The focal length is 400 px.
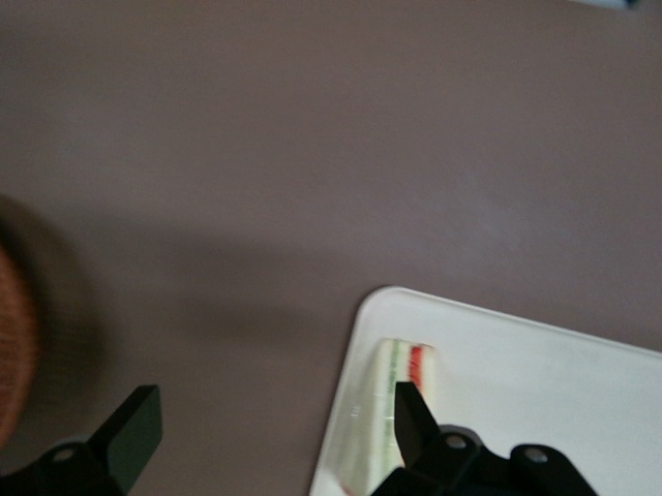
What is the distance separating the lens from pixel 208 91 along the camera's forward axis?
0.36 m

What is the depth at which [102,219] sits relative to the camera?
0.36 metres

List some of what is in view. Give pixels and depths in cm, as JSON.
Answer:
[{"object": "sandwich", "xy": [385, 409], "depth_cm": 36.3}]

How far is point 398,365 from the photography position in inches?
14.48

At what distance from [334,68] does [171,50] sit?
0.483ft

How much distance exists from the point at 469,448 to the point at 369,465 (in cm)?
28.4

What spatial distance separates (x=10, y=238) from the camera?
0.36 metres

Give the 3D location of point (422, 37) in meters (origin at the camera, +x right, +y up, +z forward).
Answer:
(0.080, 0.194, 0.358)

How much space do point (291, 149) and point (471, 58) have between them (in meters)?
0.18

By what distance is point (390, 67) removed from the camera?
359 mm

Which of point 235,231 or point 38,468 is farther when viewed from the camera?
point 235,231

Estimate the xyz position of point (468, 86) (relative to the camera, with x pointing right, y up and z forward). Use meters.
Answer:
(0.121, 0.151, 0.360)

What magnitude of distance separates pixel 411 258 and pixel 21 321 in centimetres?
32.7

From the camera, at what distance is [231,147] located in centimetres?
36.2

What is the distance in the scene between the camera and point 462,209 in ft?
1.20

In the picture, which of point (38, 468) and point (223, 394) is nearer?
point (38, 468)

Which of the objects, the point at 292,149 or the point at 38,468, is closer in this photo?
the point at 38,468

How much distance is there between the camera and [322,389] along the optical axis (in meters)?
0.38
